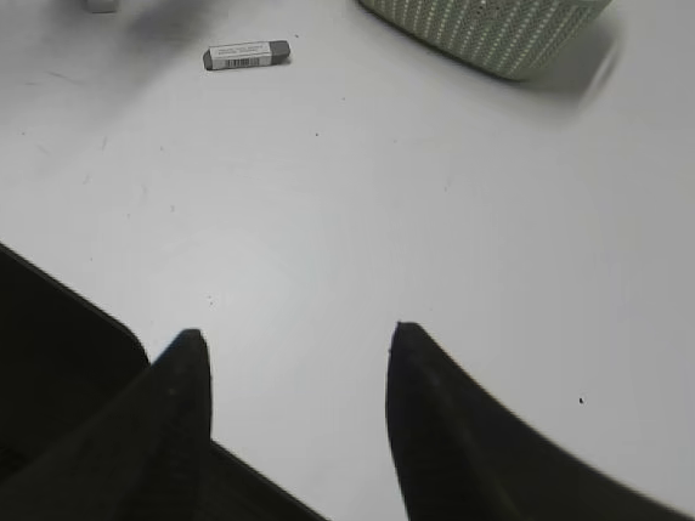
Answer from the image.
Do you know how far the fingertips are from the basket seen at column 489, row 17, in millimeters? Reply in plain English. The basket seen at column 489, row 17 sits 379 mm from the gripper's fingertips.
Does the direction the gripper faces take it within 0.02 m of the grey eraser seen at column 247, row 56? No
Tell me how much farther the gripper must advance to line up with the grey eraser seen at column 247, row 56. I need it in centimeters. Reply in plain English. Along where the gripper points, the separation between its tips and the grey eraser seen at column 247, row 56 is 36.0 cm.
